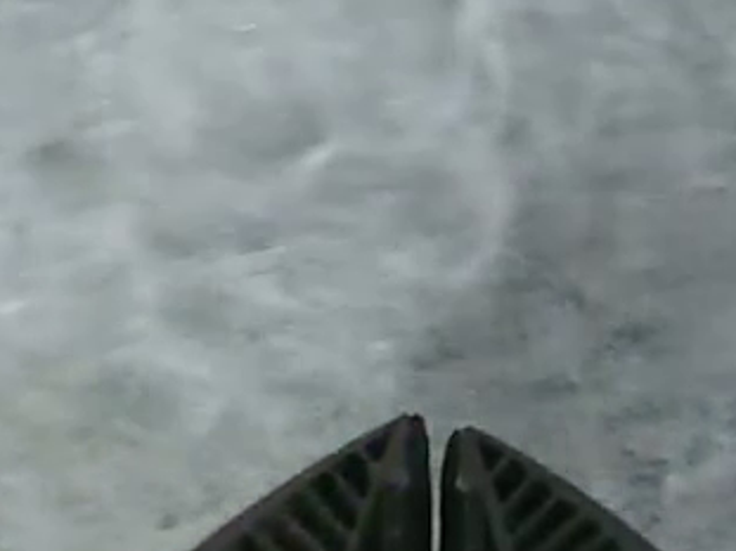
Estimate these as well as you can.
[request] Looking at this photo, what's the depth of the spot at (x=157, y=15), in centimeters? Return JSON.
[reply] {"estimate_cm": 17}
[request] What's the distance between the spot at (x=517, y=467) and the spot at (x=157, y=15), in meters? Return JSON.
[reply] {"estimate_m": 0.09}
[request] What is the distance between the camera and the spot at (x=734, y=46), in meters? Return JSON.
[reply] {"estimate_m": 0.16}
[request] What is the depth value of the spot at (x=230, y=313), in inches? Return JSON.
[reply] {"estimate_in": 6}
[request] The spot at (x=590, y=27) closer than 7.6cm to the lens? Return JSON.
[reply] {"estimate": false}
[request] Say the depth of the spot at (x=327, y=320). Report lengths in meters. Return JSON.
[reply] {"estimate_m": 0.16}
